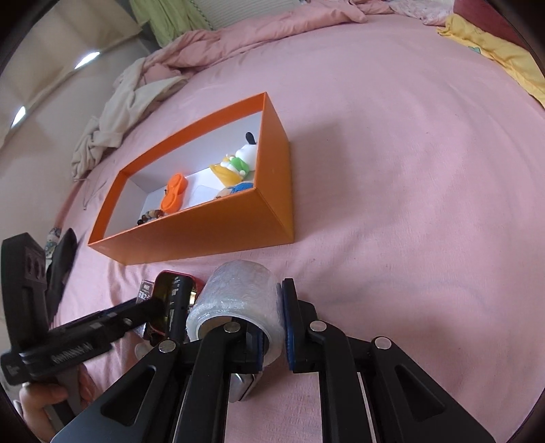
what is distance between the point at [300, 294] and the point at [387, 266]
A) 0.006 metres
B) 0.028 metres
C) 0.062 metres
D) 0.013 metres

C) 0.062 metres

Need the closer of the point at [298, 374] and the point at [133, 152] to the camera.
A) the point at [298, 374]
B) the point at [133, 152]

A) the point at [298, 374]

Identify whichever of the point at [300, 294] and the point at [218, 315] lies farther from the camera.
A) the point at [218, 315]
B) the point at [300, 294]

B) the point at [300, 294]

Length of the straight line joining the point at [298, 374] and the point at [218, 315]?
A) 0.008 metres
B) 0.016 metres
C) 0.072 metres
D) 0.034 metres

C) 0.072 metres

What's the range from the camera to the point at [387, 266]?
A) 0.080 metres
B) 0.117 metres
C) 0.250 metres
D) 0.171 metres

B) 0.117 metres

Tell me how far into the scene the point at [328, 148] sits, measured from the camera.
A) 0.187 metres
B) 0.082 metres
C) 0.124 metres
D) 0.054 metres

A) 0.187 metres

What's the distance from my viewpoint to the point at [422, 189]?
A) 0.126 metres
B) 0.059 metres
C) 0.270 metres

A) 0.126 metres

